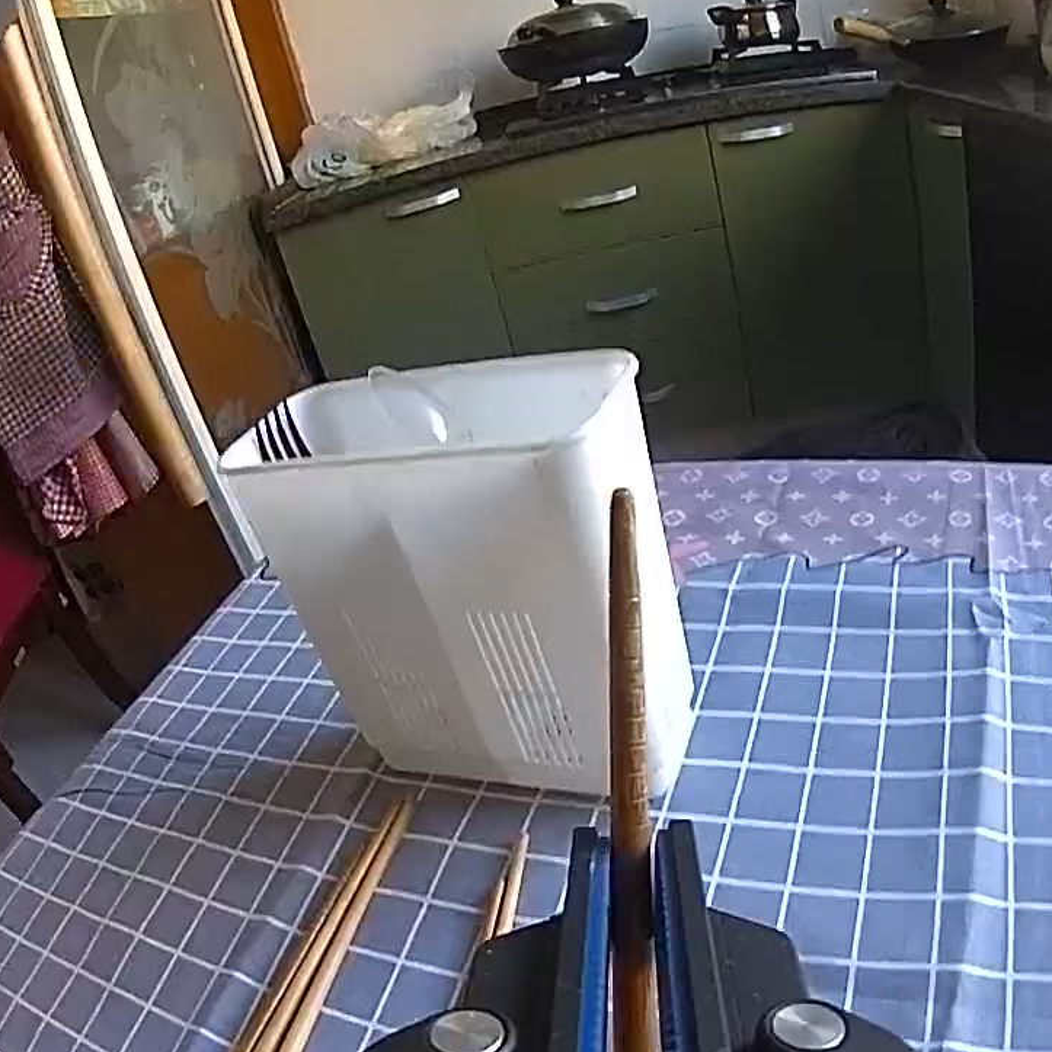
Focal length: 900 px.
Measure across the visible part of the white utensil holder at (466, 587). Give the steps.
Real span: about 16.3 cm
Edge pixels: (421, 369), (493, 782)
Span in pixels = sqrt((493 - 421)^2 + (782 - 369)^2) = 419 px
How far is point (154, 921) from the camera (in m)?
0.34
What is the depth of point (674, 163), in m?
1.54
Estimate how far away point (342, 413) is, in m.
0.32
